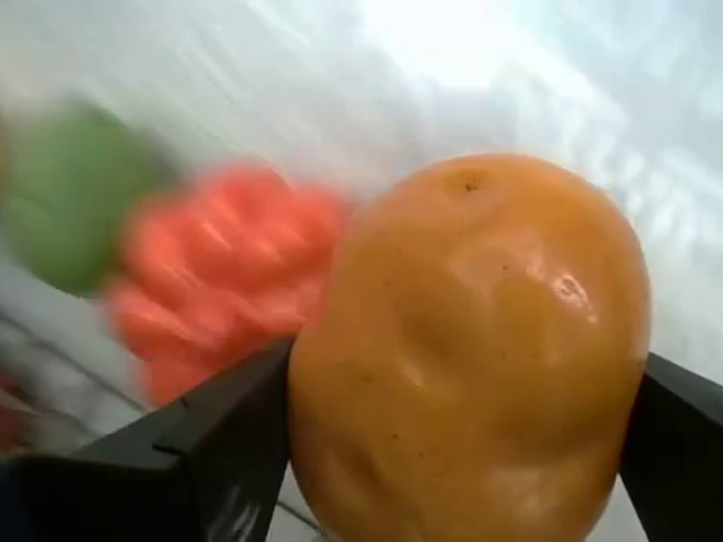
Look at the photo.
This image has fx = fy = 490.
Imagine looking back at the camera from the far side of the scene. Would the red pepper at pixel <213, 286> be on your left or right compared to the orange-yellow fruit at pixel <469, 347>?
Right.
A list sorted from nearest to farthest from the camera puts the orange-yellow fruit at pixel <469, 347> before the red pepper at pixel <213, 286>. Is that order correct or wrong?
Correct.
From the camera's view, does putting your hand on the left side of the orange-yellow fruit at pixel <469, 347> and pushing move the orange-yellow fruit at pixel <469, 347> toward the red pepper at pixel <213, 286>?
No.
